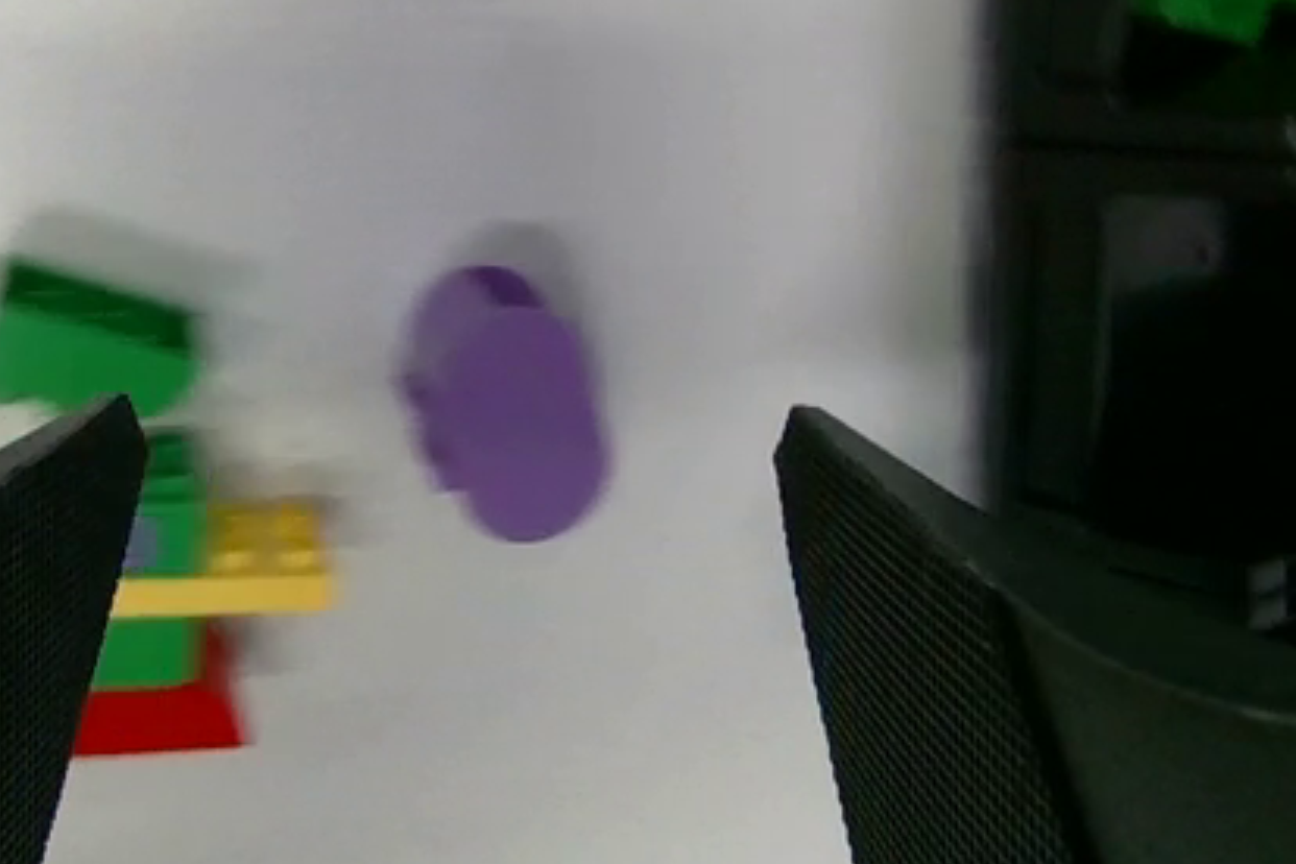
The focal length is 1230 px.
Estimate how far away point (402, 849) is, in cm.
36.2
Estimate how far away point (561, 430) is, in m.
0.292
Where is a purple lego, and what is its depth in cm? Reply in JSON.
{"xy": [496, 367], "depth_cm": 28.1}
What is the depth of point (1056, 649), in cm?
7.7
